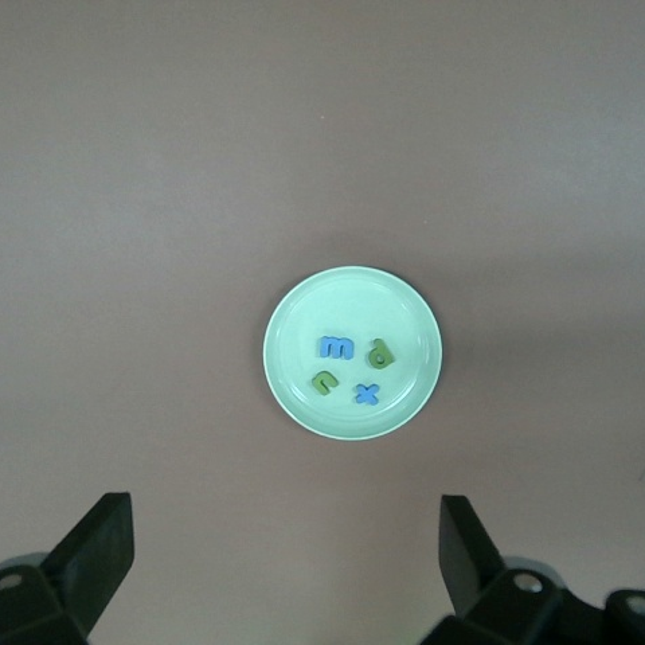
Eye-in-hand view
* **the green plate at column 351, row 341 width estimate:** 200 mm.
